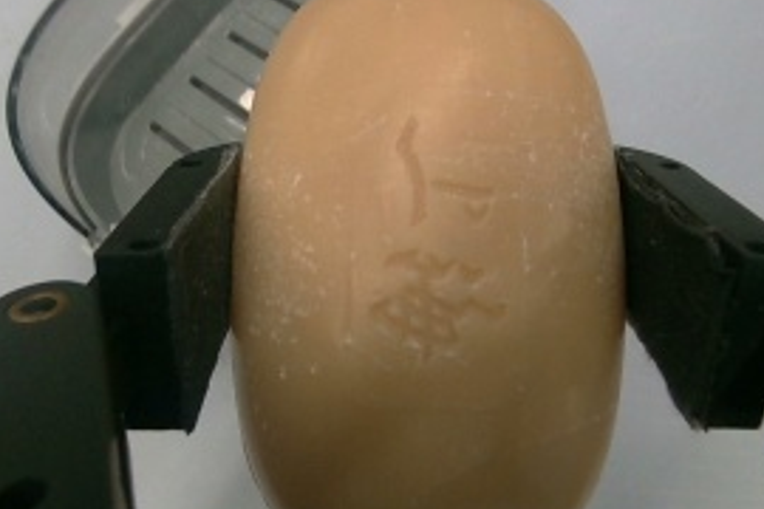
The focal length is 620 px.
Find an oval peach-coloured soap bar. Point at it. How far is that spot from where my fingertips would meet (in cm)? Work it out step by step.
Where the fingertips would meet: pixel (412, 177), depth ≈ 10.8 cm
Oval peach-coloured soap bar: pixel (428, 320), depth ≈ 7.7 cm
Forward = object depth - fingertip depth = 7.7 - 10.8 = -3.1 cm
Right of the fingertips ≈ 0.1 cm
Down from the fingertips ≈ 1.9 cm
Total distance = sqrt(forward^2 + right^2 + down^2) = sqrt((-3.1)^2 + 0.1^2 + 1.9^2) = 3.6 cm
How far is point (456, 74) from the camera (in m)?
0.087
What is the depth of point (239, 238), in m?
0.091
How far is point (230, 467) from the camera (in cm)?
17.6
